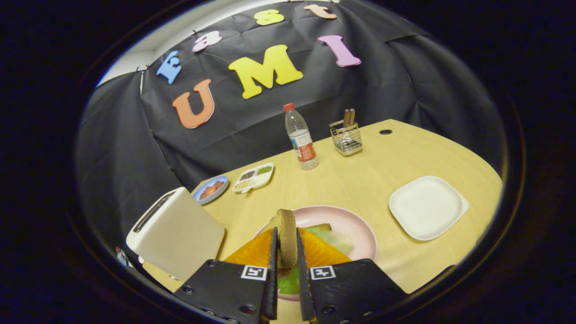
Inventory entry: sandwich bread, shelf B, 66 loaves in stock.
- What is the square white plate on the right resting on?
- The wooden table
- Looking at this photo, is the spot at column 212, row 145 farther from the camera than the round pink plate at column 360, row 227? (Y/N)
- Y
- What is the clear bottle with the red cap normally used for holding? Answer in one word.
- Drinks
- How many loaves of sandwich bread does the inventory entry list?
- The entry lists 66 loaves of sandwich bread.
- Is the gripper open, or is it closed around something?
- Closed around something
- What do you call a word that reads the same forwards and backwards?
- A palindrome
